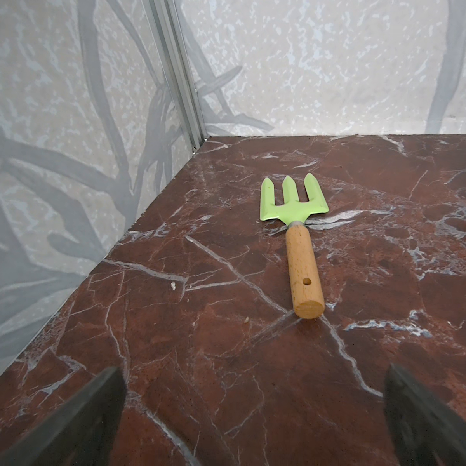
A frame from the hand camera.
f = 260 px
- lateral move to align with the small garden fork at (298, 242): Right: 0.040 meters
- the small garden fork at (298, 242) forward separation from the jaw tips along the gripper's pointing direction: 0.130 meters
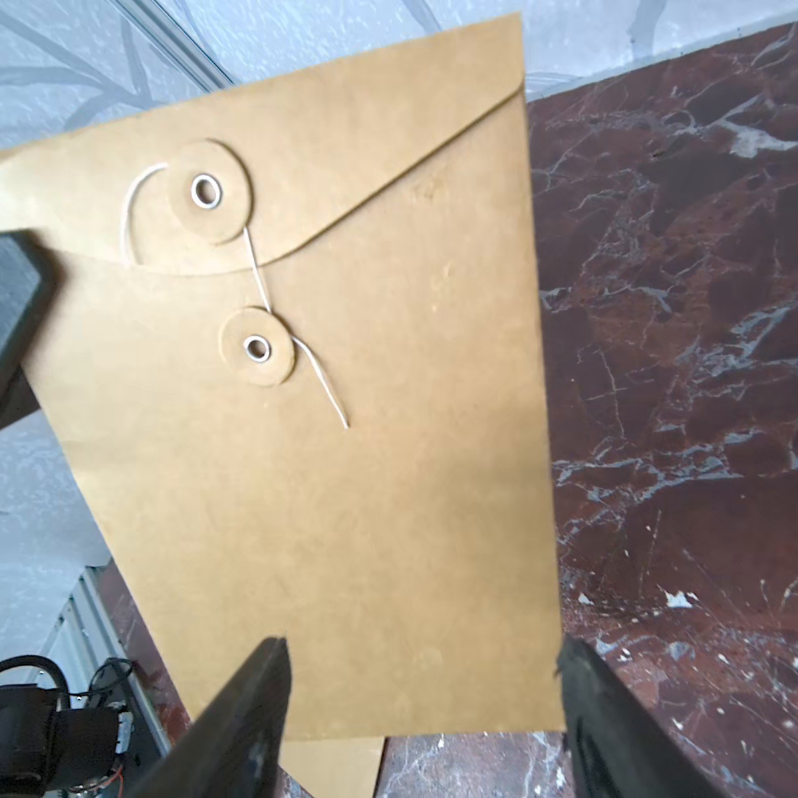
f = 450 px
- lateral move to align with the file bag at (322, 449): Left: 0.033 meters
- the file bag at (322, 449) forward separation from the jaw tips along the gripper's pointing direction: 0.063 meters
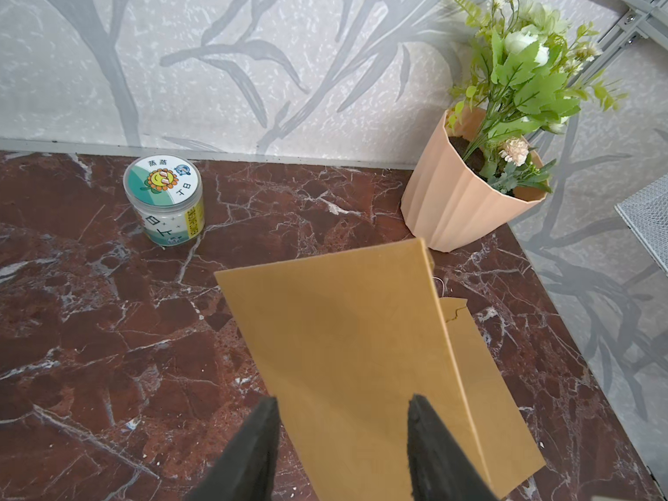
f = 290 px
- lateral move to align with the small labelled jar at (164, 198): Left: 0.212 meters
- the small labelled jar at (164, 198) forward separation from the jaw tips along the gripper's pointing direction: 0.275 meters
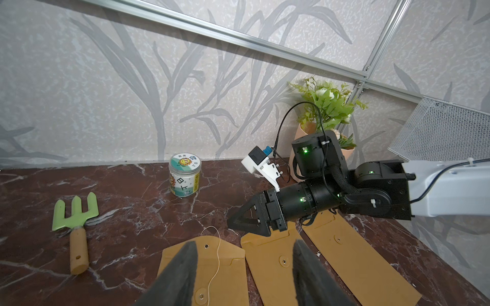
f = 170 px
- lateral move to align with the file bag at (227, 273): Left: 0.033 meters
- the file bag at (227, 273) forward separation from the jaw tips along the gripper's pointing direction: 0.143 meters
